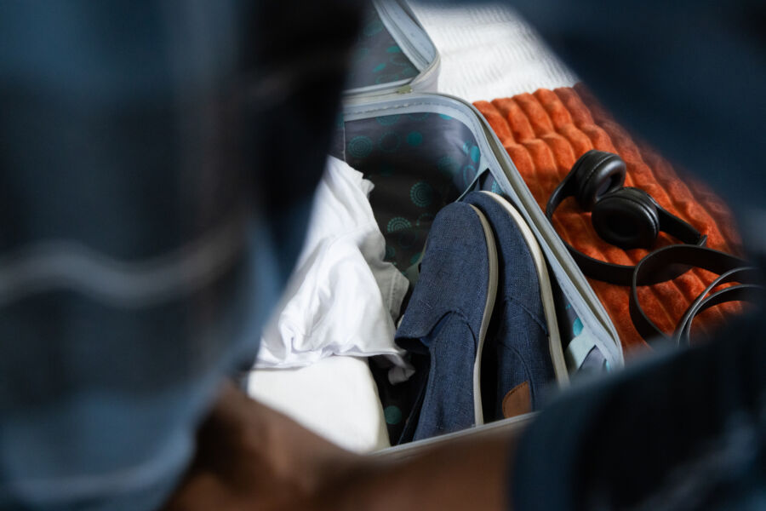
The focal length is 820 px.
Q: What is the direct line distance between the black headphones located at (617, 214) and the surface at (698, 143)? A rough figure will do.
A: 60 centimetres
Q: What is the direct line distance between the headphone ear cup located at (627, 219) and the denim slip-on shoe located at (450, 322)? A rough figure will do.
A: 26 centimetres
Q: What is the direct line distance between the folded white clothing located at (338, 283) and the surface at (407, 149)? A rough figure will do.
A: 25 centimetres
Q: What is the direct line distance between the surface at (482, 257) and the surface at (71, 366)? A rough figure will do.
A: 53 centimetres
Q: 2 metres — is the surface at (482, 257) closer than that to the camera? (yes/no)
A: yes
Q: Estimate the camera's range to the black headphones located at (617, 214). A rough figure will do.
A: 93 centimetres
